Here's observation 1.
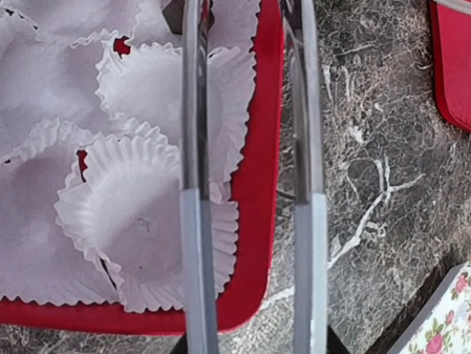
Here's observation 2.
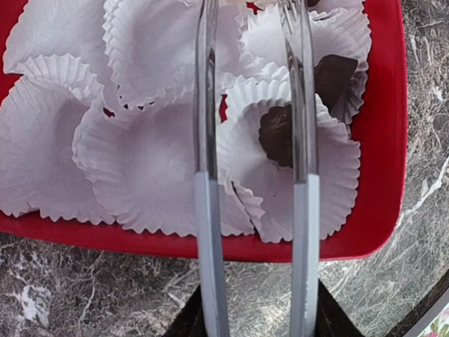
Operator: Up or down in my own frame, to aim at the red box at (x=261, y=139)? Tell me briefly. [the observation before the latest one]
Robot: That's a move up.
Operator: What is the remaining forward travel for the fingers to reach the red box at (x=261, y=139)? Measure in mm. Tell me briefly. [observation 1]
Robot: 77 mm more.
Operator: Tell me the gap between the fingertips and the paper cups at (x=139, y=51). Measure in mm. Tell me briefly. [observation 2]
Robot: My estimate: 111 mm.
